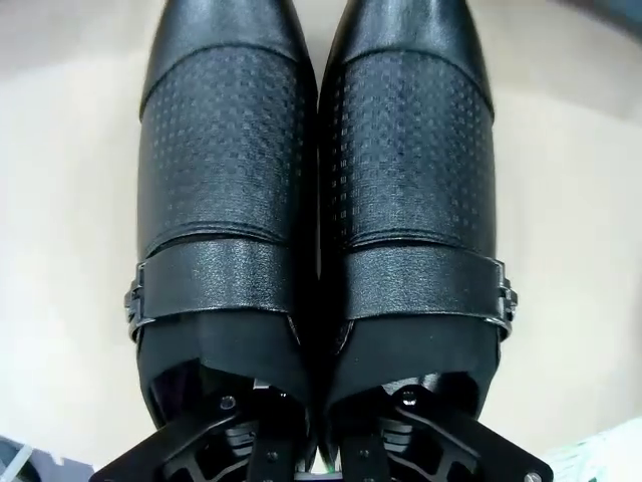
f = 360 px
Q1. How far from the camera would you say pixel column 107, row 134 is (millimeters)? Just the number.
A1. 195

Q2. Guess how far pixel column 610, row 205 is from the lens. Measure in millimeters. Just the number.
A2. 227

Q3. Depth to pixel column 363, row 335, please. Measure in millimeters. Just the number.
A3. 105

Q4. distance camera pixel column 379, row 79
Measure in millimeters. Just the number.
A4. 117

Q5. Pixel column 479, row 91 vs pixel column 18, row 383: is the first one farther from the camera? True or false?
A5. False

